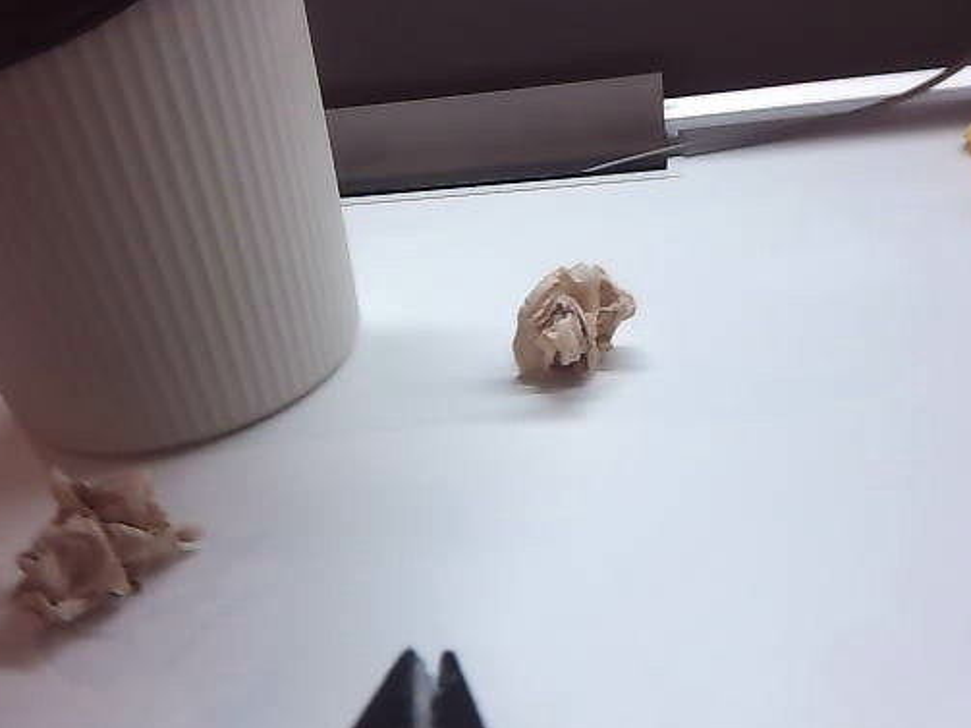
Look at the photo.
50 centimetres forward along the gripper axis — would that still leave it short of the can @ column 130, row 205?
no
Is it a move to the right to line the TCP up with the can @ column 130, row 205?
no
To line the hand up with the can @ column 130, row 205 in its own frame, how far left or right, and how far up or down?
15.3 centimetres to the left; 7.0 centimetres down
